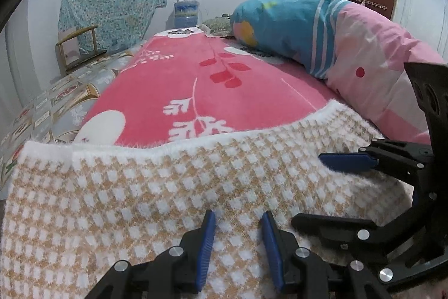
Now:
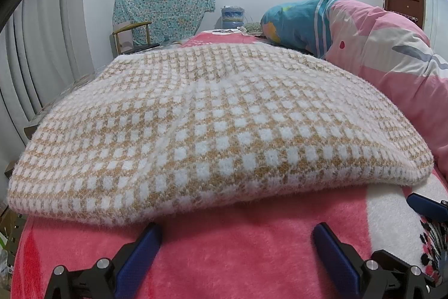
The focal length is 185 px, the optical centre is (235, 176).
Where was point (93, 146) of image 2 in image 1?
out of view
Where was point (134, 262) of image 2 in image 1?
on the gripper
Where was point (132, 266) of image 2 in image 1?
on the gripper
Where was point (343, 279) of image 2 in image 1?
on the gripper
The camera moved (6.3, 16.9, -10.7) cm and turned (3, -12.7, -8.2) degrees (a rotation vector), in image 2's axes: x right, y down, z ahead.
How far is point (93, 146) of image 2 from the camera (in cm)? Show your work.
In image 1: out of view, so can't triangulate
Depth ≈ 11.7 cm
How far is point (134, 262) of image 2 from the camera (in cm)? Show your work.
In image 1: it moves with the camera, so can't triangulate
Depth ≈ 7.2 cm
